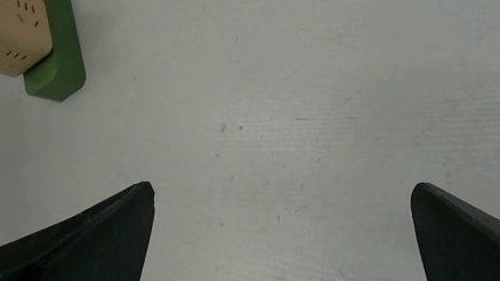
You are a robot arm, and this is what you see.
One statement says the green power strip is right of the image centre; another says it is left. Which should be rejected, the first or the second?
the first
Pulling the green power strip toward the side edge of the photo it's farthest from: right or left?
right
